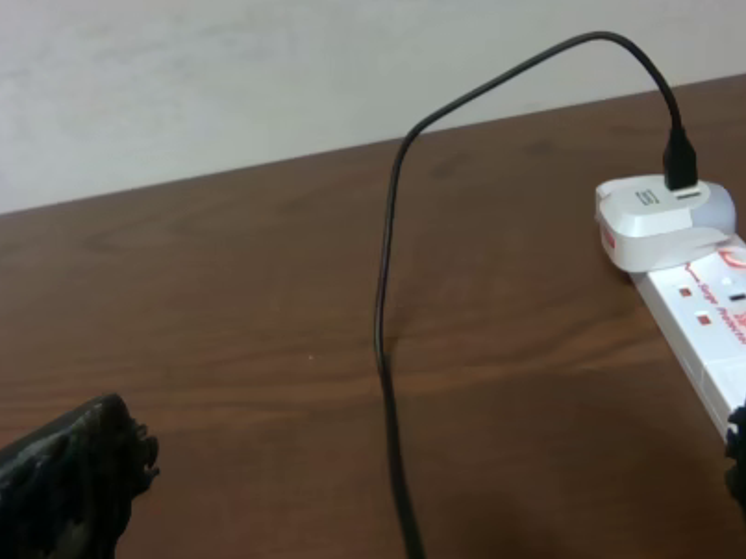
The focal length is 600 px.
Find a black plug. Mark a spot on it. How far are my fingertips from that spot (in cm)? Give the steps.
Where the fingertips would meet: pixel (420, 443), depth ~ 9.5 cm
Black plug: pixel (680, 169), depth ~ 33.0 cm
Ahead = object depth - fingertip depth = 33.0 - 9.5 = 23.5 cm
Right of the fingertips ~ 14.2 cm
Down from the fingertips ~ -6.4 cm
Total distance = sqrt(ahead**2 + right**2 + down**2) = sqrt(23.5**2 + 14.2**2 + (-6.4)**2) = 28.2 cm
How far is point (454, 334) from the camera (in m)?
0.355
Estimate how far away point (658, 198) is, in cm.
32.9
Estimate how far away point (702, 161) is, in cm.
46.2
